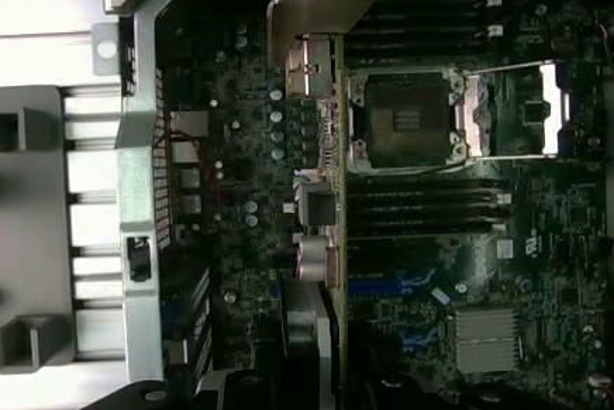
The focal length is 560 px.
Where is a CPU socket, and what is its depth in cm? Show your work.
Location: (407, 124)
Opposite edges: (406, 68), (407, 171)
Apparent span = sqrt((407 - 406)^2 + (171 - 68)^2) = 103 px
Actual span ≈ 7.3 cm
Depth = focal length * actual span / apparent span = 560 * 7.3 / 103 = 39.7 cm
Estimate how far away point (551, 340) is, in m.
0.40
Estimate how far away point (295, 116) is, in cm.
39.5
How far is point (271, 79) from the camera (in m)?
0.39
